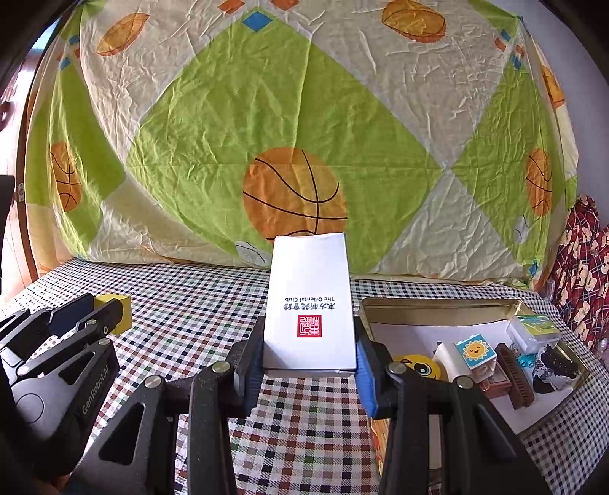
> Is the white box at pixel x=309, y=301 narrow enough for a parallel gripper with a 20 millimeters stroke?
no
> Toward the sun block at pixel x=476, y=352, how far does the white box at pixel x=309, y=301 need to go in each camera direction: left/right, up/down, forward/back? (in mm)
right 160 millimeters, then down 68 millimeters, then forward 58 millimeters
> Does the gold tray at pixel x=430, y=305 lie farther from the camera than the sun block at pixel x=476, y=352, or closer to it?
farther
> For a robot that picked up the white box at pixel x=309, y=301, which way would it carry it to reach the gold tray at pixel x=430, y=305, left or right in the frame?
right
